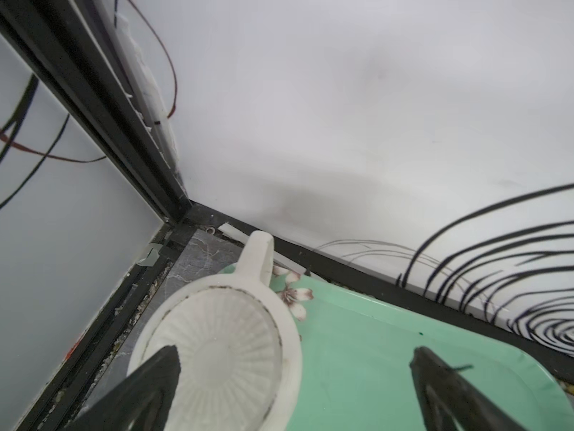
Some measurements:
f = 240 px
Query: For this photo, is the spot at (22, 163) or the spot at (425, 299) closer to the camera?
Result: the spot at (22, 163)
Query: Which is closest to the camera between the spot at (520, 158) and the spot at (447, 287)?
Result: the spot at (520, 158)
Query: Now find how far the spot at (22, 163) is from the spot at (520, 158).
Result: roughly 31.1 centimeters
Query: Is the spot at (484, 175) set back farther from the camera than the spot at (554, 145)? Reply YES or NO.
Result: YES
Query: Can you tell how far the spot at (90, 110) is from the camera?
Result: roughly 18.0 centimeters
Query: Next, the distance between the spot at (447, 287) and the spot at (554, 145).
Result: roughly 15.1 centimeters
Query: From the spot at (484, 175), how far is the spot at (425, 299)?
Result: roughly 15.0 centimeters
